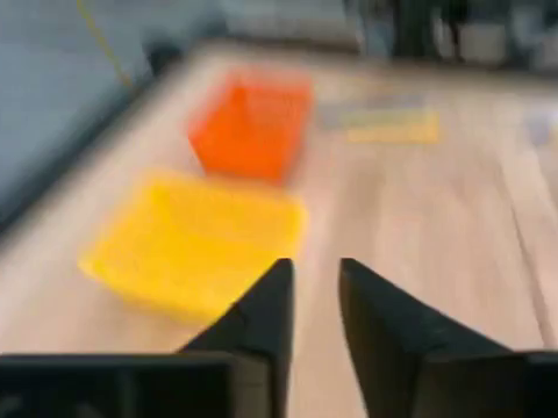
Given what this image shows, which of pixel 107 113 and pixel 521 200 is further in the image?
pixel 107 113

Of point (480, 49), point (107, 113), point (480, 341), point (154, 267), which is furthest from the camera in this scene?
point (480, 49)

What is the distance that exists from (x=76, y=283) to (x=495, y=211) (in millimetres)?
420

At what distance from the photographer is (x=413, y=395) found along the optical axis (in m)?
0.060

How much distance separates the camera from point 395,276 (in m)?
0.337

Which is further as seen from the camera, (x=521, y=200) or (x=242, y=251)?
(x=521, y=200)

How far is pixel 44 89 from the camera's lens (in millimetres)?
2270

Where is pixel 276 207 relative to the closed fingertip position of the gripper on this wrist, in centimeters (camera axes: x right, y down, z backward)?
(-1.4, -2.2, -24.1)

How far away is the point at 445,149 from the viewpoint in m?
0.468

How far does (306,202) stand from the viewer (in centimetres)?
40.6

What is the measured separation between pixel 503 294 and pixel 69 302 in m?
0.378

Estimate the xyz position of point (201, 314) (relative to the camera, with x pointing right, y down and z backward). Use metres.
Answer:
(-0.062, 0.084, -0.300)

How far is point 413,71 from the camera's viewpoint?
24.10 inches

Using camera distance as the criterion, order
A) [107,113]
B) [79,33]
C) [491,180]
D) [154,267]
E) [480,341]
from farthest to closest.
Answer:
[79,33] > [107,113] > [491,180] > [154,267] > [480,341]

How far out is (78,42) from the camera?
8.940 ft

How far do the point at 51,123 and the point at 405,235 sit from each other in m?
2.191

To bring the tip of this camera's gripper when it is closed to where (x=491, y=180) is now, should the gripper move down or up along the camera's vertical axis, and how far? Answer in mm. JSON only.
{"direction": "up", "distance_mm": 53}

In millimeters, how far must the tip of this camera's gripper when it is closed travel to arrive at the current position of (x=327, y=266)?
242

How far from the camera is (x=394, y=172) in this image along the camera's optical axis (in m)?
0.438

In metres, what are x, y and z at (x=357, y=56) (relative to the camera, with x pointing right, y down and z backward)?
(0.137, -0.266, -0.652)

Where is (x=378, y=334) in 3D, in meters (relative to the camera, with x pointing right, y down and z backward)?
(0.020, 0.025, -0.075)

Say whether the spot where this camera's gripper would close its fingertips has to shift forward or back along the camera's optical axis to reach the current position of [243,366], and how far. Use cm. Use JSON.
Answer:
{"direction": "back", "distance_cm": 7.1}

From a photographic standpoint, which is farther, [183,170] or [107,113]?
[107,113]

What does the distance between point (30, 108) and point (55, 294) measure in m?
2.260

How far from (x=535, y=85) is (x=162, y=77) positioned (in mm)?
589

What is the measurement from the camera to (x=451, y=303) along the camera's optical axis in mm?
318

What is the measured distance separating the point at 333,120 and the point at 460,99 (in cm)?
20.4
